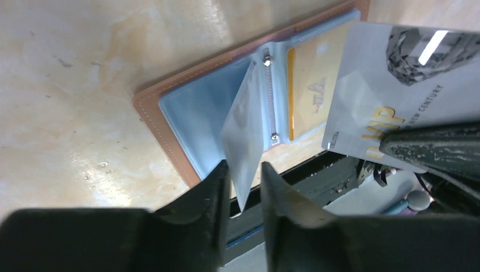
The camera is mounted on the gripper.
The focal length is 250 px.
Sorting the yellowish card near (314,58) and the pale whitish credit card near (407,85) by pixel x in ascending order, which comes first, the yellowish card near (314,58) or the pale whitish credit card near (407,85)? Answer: the yellowish card
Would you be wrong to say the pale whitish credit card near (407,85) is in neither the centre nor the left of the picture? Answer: no
